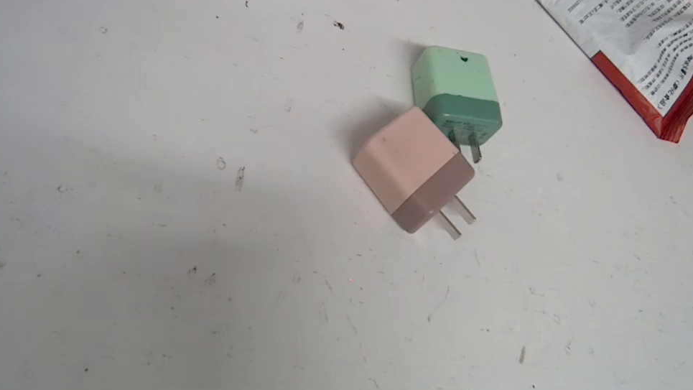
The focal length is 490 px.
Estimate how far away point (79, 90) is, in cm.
21.7
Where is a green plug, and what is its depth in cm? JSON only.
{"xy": [452, 78], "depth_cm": 26.0}
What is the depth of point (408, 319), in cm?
22.6
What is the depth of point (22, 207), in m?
0.19
